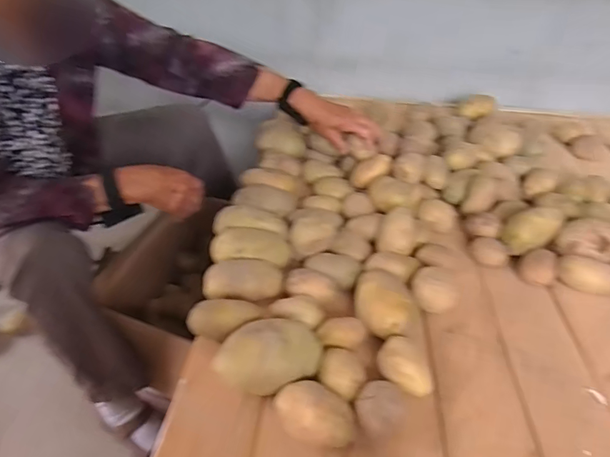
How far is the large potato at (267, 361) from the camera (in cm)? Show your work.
Opposite edges: (213, 358), (320, 358)
Physical span: about 12.0 cm
Span in the image = 320 - 213 = 107 px
Focal length: about 450 px
Distance = focal length * physical span / span in the image = 450 * 12.0 / 107 = 50.5 cm
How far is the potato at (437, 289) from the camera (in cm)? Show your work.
Opposite edges: (411, 289), (458, 289)
Physical span: about 6.4 cm
Span in the image = 458 - 411 = 47 px
Distance = focal length * physical span / span in the image = 450 * 6.4 / 47 = 61.3 cm
